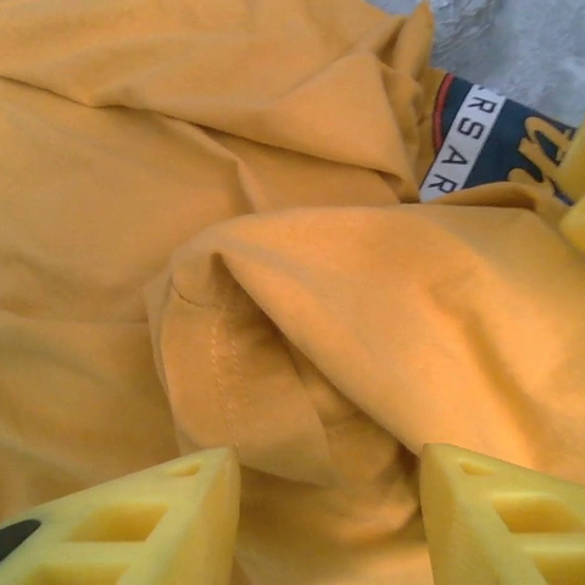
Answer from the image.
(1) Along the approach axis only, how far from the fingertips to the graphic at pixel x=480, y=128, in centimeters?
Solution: 17.1 centimeters from the fingertips.
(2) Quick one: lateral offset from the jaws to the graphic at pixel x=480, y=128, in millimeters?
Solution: About 73 millimeters to the right, I think.
